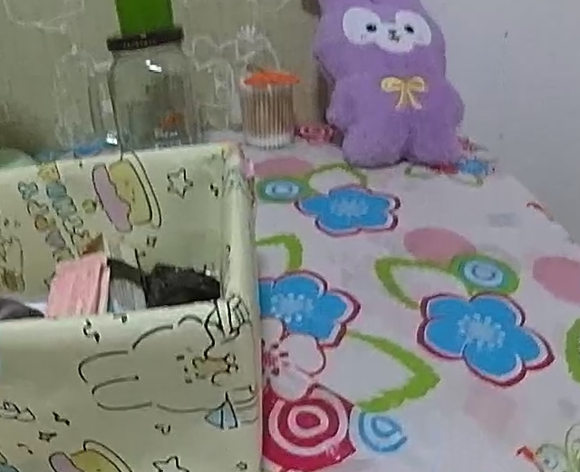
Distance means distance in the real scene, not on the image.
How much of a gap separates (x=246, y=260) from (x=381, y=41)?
1.311 ft

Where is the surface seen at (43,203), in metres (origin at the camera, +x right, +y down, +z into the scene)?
(-0.135, -0.021, 0.289)

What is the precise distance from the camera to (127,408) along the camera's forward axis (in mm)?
176

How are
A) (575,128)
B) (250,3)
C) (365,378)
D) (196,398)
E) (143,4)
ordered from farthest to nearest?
(575,128)
(250,3)
(143,4)
(365,378)
(196,398)

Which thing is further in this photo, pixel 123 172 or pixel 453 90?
pixel 453 90

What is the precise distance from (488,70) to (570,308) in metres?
0.411

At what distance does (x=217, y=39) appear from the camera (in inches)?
23.90

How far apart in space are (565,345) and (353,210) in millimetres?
202

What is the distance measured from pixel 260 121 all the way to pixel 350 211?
0.592 ft

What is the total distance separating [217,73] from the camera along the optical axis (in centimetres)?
62.4

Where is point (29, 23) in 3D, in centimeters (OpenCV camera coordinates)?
(-28.7, -26.0, 56.8)

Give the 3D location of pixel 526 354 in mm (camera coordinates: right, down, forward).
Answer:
(133, 60, 287)

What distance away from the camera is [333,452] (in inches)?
9.10

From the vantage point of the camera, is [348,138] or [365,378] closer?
[365,378]

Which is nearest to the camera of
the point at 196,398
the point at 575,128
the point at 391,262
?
the point at 196,398

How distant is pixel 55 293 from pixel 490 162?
45.0 centimetres

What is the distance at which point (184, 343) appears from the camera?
0.539 ft

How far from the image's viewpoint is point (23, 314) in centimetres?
24.5

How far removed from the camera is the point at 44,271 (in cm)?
30.4

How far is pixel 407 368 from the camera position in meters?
0.280

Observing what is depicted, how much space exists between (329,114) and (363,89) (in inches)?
1.93

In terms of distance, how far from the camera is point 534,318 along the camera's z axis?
31.8 centimetres

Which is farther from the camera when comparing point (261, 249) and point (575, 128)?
point (575, 128)
